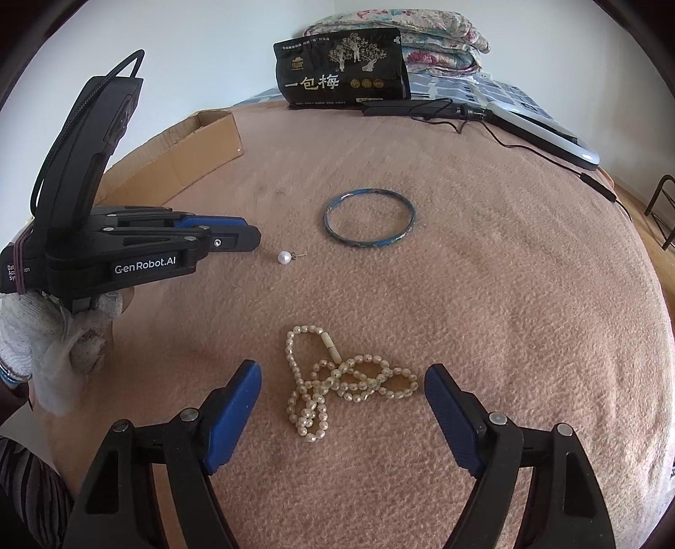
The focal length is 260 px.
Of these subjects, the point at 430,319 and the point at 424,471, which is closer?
the point at 424,471

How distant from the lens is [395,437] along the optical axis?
0.106 m

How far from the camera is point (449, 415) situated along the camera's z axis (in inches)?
3.06

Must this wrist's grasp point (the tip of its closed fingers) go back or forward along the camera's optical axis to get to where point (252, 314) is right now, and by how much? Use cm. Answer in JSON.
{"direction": "forward", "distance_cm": 2.3}

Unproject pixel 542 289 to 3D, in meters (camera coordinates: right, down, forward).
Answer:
(0.139, -0.002, 0.138)

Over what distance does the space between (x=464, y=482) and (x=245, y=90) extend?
104.4cm

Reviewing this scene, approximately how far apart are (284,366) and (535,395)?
14.0 centimetres

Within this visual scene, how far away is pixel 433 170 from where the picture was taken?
225mm

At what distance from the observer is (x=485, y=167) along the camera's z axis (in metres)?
0.230

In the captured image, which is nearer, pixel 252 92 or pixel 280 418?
pixel 280 418

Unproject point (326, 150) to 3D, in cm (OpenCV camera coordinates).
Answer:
(-1.5, -16.6, 26.9)

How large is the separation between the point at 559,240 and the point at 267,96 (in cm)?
85.4

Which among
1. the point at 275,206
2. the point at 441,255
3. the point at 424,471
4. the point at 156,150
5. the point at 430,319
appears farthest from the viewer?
the point at 156,150

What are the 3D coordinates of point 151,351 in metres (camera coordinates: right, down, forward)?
(-0.133, 0.041, 0.144)

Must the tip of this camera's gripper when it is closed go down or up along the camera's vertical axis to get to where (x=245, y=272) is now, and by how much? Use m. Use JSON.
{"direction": "up", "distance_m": 0.051}

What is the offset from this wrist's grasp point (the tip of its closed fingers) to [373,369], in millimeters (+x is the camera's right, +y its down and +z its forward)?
(16, 2, -3)

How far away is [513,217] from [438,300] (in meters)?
0.119

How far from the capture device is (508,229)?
0.568 feet

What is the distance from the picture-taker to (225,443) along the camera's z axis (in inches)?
2.61

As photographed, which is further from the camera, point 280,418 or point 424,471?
point 280,418

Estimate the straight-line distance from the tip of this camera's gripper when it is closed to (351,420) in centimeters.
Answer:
2.9

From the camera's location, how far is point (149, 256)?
0.305ft

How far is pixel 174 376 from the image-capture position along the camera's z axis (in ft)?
0.435

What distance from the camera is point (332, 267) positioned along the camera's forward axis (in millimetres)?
166

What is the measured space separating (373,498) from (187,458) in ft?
0.280

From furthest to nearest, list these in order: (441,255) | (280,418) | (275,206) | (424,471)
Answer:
(275,206) > (441,255) > (280,418) > (424,471)

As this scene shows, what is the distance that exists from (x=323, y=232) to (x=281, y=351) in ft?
0.302
